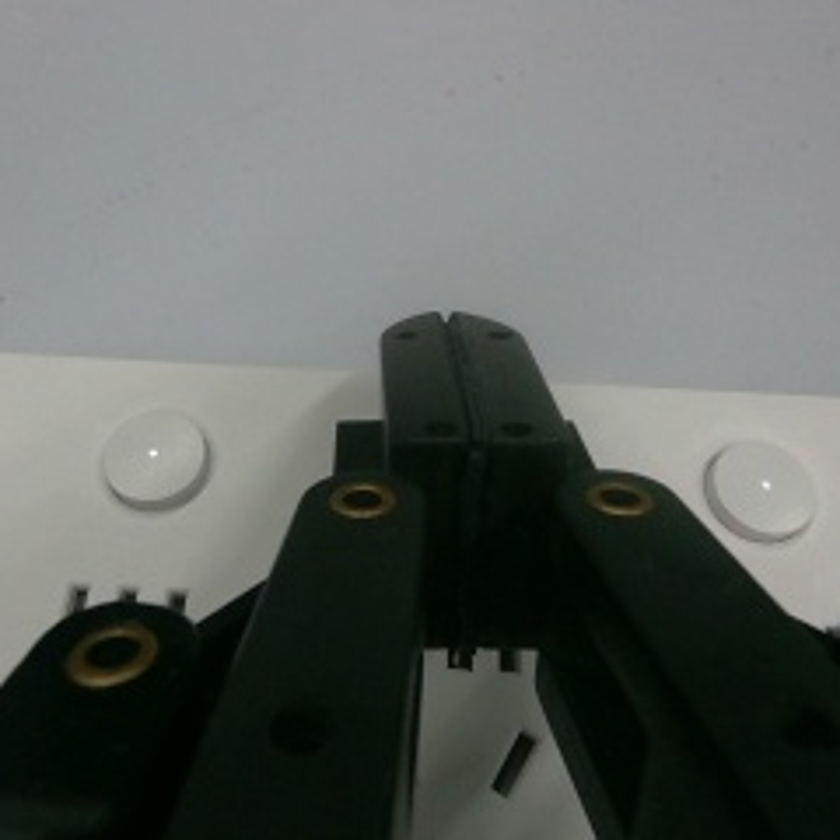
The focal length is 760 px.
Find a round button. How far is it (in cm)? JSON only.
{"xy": [757, 484], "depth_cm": 10.9}
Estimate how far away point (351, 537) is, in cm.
7.1
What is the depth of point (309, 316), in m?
0.162
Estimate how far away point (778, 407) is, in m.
0.117
